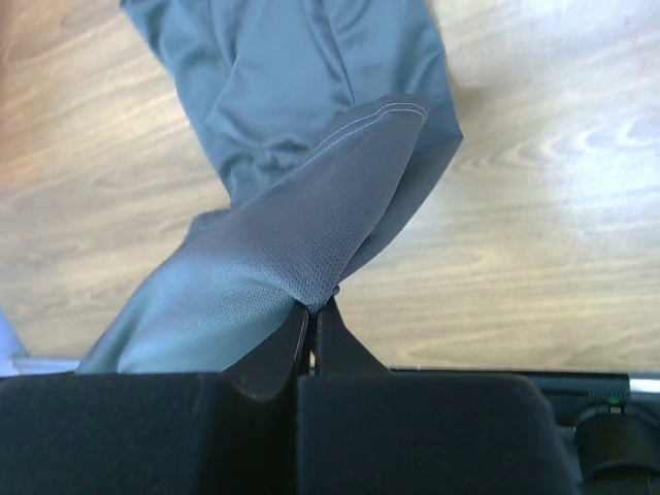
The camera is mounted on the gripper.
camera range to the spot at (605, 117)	0.258 m
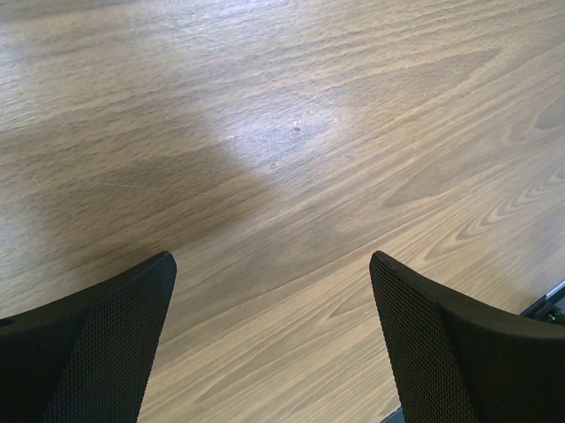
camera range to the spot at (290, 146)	0.168 m
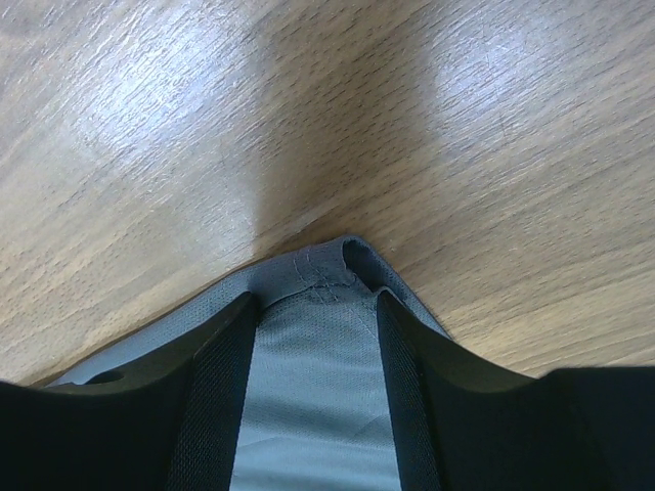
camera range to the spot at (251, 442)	0.224 m
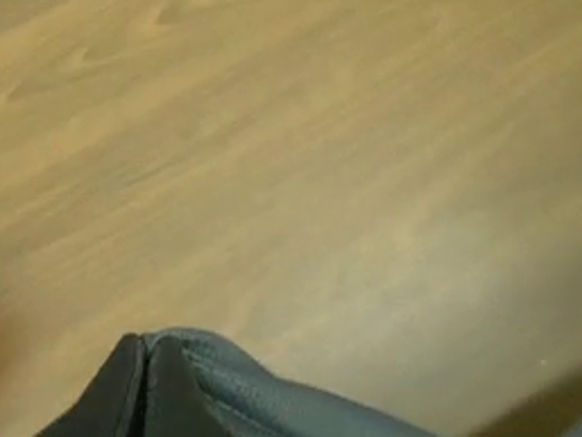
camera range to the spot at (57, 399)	0.418 m
